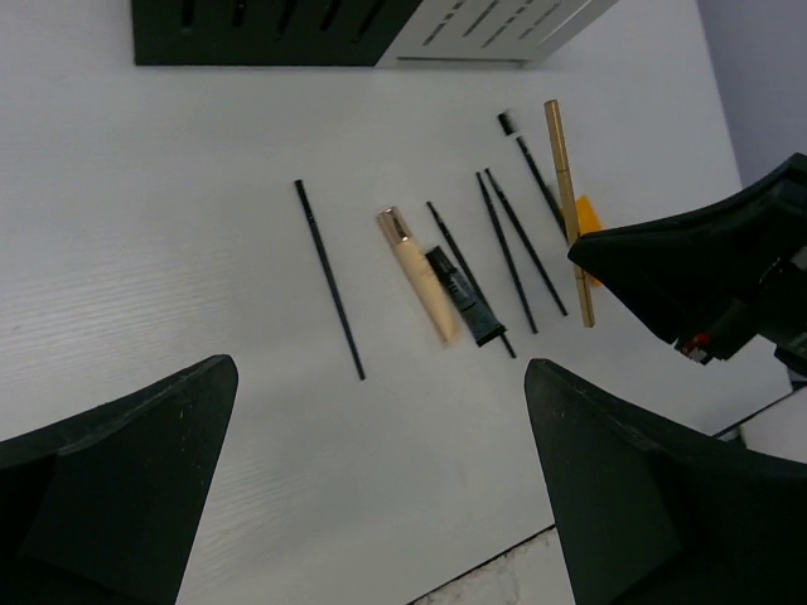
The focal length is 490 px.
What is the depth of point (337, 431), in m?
0.372
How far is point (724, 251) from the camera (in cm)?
23.8
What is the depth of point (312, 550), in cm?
35.4
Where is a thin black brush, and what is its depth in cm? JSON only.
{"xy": [499, 194], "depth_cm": 46.5}
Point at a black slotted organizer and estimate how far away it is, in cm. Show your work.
Location: (178, 32)
Edges: (134, 33), (397, 33)
Span in the image = 397 - 134 = 263 px
Actual span ~ 18.4 cm
Distance from the camera = focal length * actual span / span in the image = 490 * 18.4 / 263 = 34.3 cm
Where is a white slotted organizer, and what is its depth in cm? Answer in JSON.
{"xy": [447, 30], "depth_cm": 39.1}
